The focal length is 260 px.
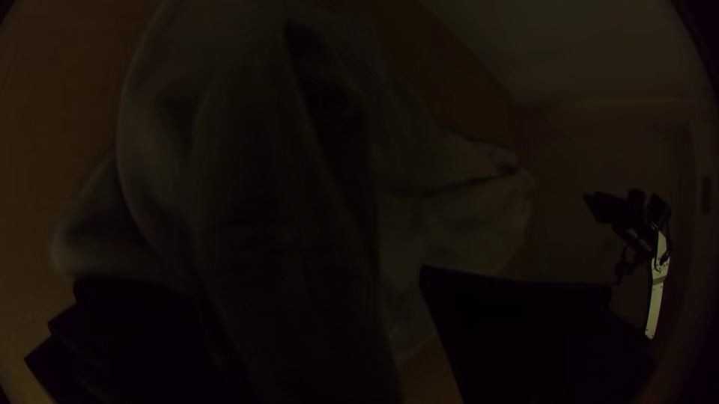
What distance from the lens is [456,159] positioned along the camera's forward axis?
20.4 centimetres

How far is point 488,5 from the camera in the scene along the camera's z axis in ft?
0.887

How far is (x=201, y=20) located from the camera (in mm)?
81

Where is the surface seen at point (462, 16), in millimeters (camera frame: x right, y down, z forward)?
(200, -318, 314)

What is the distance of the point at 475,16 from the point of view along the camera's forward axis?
12.04 inches

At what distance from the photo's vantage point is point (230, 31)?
0.091 meters

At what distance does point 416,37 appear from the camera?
244 millimetres

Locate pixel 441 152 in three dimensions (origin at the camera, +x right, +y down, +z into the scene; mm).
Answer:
(79, -43, 196)

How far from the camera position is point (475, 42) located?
1.272 feet

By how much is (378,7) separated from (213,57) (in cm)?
19.7

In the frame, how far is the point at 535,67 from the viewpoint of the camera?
0.451m

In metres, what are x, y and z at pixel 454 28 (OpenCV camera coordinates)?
(0.198, -0.313, 0.348)

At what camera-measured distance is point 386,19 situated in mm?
209

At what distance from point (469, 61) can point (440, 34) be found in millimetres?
101
